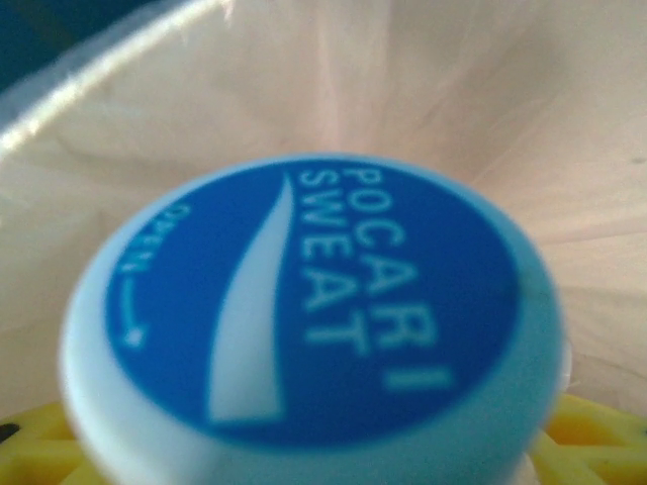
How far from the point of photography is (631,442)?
0.195 ft

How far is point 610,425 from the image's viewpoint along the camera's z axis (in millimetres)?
64

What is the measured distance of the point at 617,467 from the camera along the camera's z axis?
5.7cm

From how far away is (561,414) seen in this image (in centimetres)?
6.9

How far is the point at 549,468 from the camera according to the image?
5.5cm

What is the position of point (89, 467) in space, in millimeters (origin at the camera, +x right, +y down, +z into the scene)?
(-32, 31, 53)

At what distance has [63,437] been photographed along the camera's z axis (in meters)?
0.064

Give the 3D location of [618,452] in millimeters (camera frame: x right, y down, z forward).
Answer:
(43, 31, 57)

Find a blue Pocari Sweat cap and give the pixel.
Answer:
(313,303)

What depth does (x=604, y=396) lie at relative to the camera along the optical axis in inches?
7.84

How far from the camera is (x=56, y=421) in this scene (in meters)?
0.066
